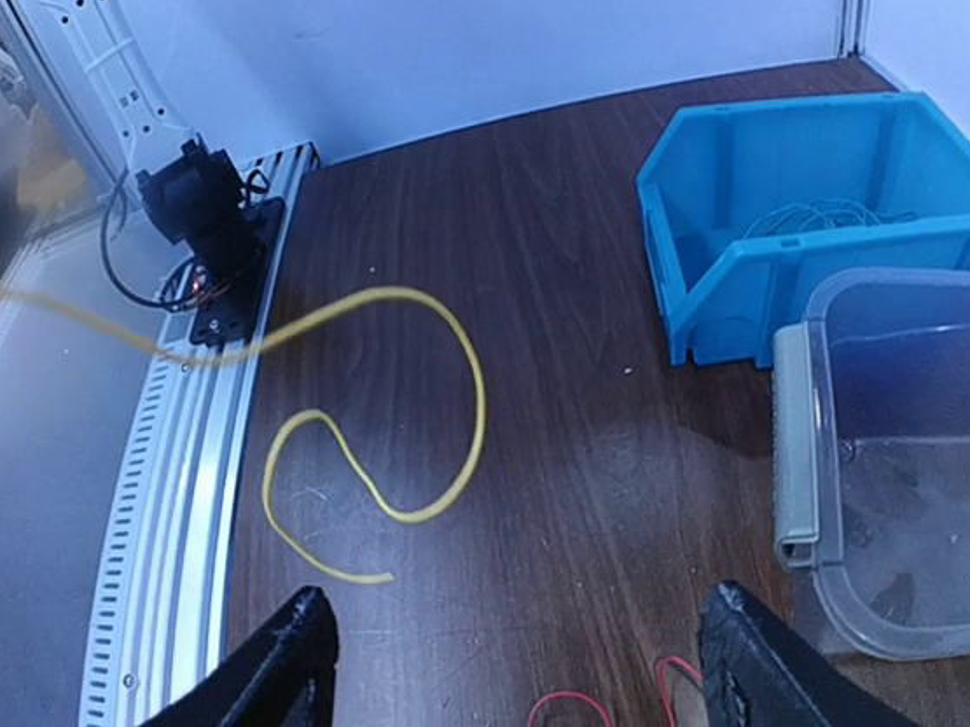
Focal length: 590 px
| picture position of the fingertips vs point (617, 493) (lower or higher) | Lower. |
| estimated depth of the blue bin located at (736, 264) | 29.3 centimetres. |
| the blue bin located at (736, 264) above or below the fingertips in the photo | Above. |
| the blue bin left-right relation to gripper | Right. |
